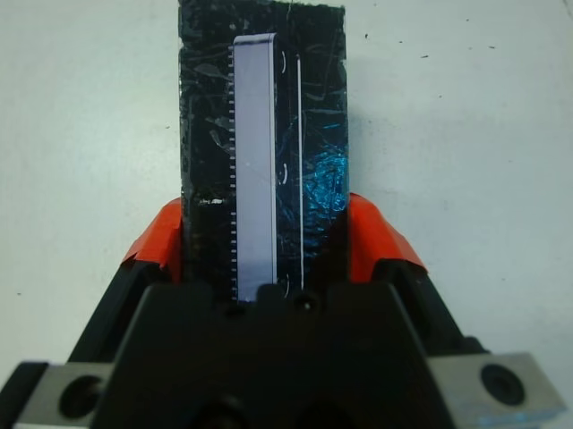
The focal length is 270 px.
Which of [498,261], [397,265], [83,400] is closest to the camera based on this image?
[83,400]

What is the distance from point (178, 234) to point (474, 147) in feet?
0.547

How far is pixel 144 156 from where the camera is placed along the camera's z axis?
6.07 inches

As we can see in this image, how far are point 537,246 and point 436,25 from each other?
0.463 feet

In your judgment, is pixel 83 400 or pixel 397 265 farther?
pixel 397 265

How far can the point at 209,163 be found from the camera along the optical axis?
10.0cm

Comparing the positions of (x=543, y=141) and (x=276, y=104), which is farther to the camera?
(x=543, y=141)

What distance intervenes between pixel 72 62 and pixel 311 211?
0.166m

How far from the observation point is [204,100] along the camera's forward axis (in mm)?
100

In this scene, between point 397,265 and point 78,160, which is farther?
point 78,160

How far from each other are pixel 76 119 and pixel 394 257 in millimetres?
179

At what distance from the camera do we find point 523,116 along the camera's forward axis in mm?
154

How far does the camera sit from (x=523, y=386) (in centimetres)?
4.6

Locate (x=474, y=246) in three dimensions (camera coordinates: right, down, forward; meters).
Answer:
(0.113, 0.012, 0.148)

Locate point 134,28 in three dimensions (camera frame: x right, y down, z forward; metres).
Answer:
(-0.080, -0.117, 0.158)

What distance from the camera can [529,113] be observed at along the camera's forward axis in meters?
0.155

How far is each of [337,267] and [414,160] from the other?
92 mm

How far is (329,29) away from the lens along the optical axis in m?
0.103

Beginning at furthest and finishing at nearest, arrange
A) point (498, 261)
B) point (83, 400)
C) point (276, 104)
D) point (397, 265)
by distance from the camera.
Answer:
1. point (498, 261)
2. point (276, 104)
3. point (397, 265)
4. point (83, 400)

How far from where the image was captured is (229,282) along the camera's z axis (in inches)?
3.92

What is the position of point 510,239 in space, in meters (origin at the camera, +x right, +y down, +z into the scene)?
(0.135, 0.008, 0.148)

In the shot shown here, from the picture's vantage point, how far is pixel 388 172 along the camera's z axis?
0.500ft

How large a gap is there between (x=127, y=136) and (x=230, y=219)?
0.324 feet
